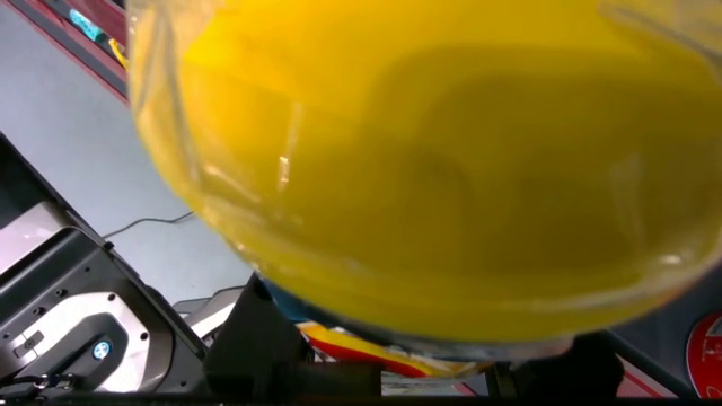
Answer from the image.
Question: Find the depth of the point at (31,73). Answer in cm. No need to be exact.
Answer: 159

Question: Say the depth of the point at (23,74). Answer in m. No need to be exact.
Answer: 1.59

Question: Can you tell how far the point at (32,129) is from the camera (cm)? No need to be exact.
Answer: 149

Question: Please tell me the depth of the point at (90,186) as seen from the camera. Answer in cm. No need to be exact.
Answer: 138

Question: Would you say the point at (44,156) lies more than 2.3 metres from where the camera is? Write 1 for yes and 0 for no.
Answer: 0

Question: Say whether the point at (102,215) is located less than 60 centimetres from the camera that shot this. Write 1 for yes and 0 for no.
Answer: 0

